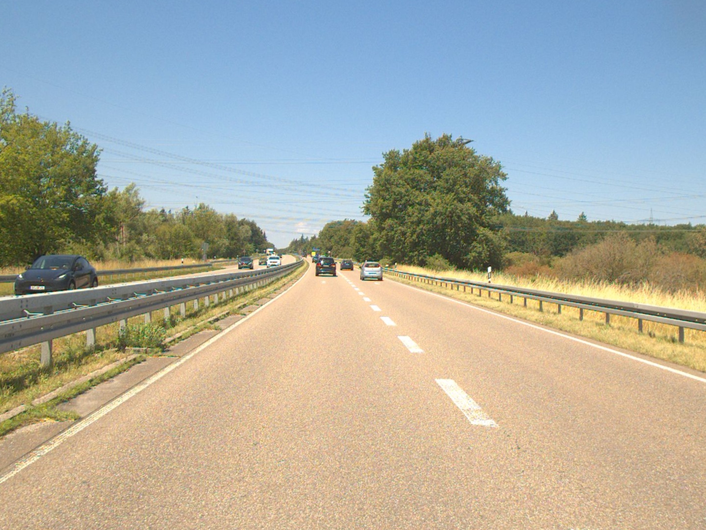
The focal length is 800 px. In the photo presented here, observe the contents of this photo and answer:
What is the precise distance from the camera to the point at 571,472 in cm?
579

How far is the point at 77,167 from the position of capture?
65.6 metres

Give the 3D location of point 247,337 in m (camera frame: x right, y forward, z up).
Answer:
(-2.08, 15.85, -1.37)

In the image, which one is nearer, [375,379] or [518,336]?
[375,379]

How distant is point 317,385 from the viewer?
9.91 metres

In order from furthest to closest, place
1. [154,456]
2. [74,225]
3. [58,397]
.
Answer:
[74,225] > [58,397] > [154,456]

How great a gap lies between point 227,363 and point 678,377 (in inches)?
252

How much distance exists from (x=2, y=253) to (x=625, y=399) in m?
60.7

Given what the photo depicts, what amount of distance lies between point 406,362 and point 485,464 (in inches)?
238

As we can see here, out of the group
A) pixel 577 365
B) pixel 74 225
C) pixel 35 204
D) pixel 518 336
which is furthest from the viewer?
pixel 74 225

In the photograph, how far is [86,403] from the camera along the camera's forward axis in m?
8.64

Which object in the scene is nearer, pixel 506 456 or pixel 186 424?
pixel 506 456

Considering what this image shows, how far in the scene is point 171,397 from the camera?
8927mm

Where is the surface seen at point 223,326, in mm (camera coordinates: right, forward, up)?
(-2884, 17885, -1308)

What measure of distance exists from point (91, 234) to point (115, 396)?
60815 mm

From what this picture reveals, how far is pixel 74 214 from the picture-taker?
6639 centimetres

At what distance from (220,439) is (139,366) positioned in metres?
5.04

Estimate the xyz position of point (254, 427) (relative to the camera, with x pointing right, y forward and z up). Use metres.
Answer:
(-0.91, 7.37, -1.42)

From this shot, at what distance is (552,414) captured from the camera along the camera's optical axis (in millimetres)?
8113

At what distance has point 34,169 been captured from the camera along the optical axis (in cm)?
5448

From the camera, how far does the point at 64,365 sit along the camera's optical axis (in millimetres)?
11011

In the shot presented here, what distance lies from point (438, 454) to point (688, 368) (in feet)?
22.4
